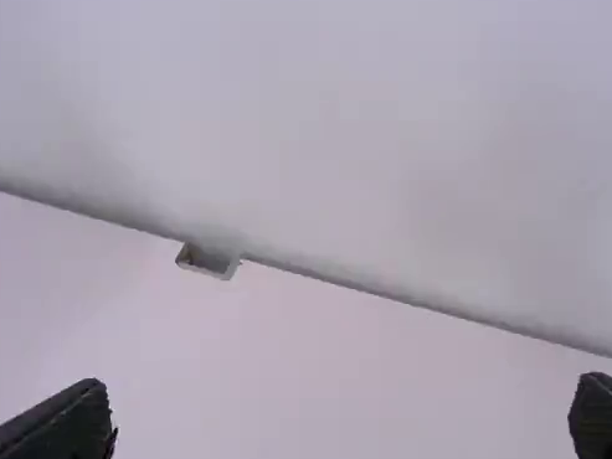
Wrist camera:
<question>what depth is the spot at (373, 316) at
a) 106cm
b) 51cm</question>
<answer>b</answer>
<question>what depth is the spot at (78, 272) at
a) 52cm
b) 35cm</question>
<answer>a</answer>
<question>What distance is the spot at (298, 326) from the camera at?
a) 17cm
b) 35cm
c) 50cm
d) 24cm</question>
<answer>c</answer>
<question>depth from camera for the spot at (204, 160)
a) 76cm
b) 48cm</question>
<answer>b</answer>
<question>Which one is farther, camera-wise: the spot at (370, 351) or the spot at (284, 29)?
a) the spot at (284, 29)
b) the spot at (370, 351)</question>
<answer>b</answer>
<question>What's the straight distance from the spot at (370, 351) over to the spot at (284, 29)?
a) 31cm
b) 7cm
c) 15cm</question>
<answer>a</answer>
